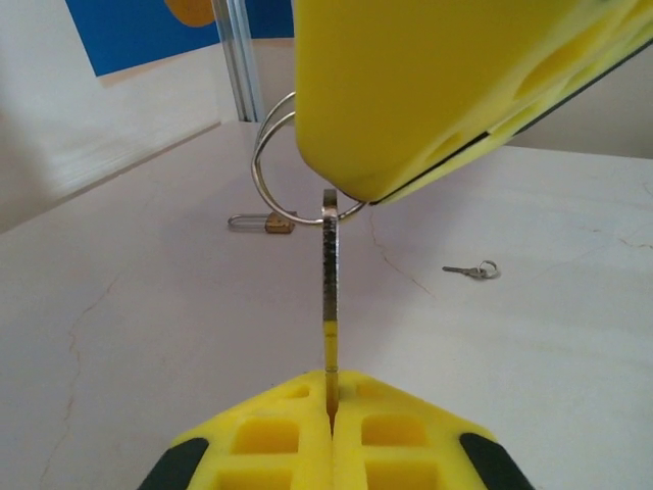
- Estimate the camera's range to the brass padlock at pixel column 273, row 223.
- Around 15.9 inches.
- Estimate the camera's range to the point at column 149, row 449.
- Around 9.0 inches.
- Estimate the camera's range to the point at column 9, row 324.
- Around 13.0 inches.
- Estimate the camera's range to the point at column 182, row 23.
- Around 25.5 inches.
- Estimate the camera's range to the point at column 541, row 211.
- Around 15.4 inches.
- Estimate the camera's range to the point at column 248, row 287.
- Around 13.4 inches.
